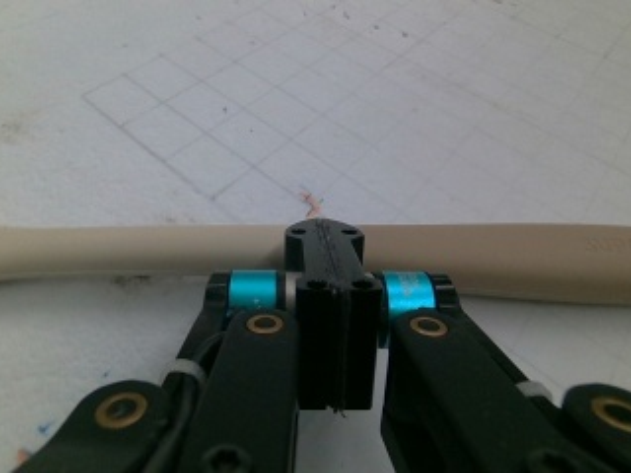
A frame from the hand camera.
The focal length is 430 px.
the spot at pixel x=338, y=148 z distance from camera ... 6.2 inches
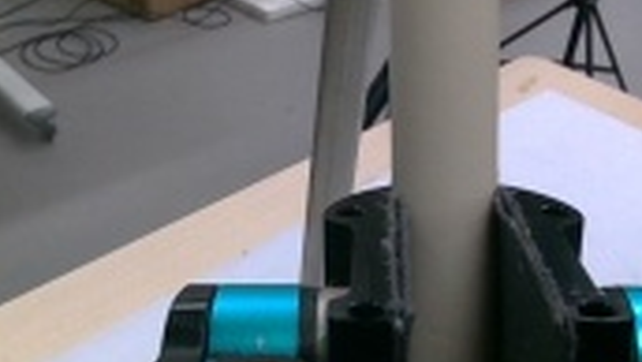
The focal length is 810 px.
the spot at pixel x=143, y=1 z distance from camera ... 95.1 inches
